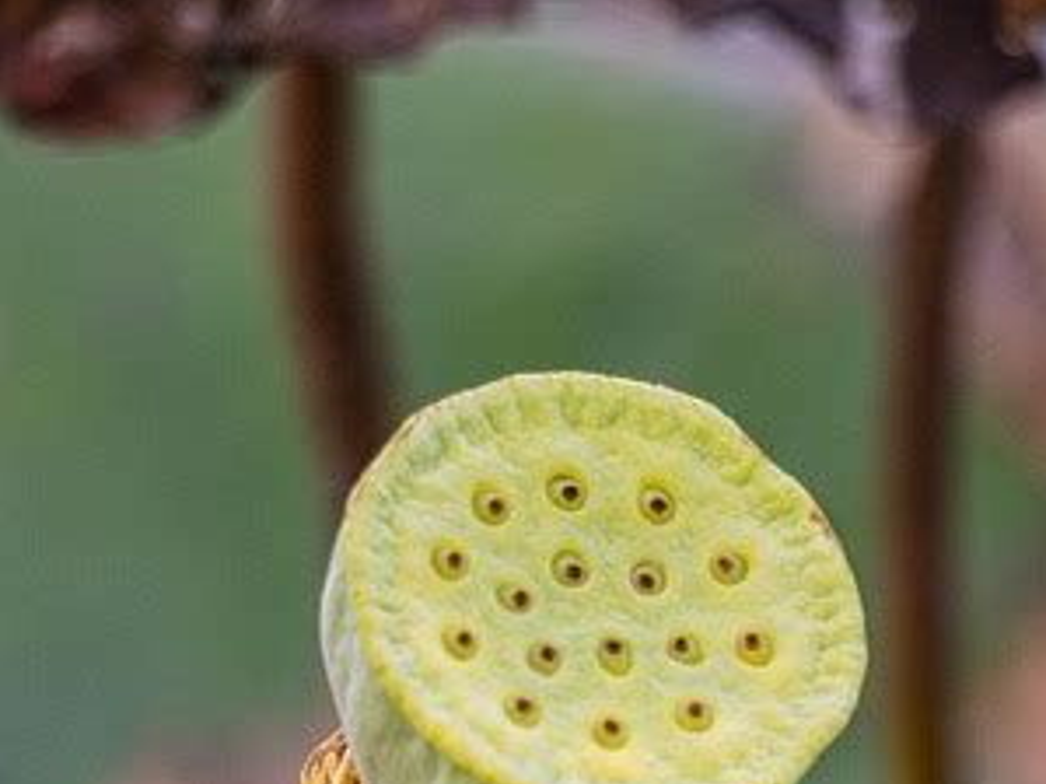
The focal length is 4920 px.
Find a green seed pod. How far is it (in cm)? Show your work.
Pixel: (582, 635)
Opposite edges: (337, 684), (848, 579)
Span in the image = √((848 − 337)² + (684 − 579)²) = 522 px
Actual span ≈ 7.2 cm
Distance from the camera = focal length × actual span / span in the image = 4920 × 7.2 / 522 = 67.9 cm
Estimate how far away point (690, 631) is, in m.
0.69
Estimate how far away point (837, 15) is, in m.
1.03
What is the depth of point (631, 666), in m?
0.68
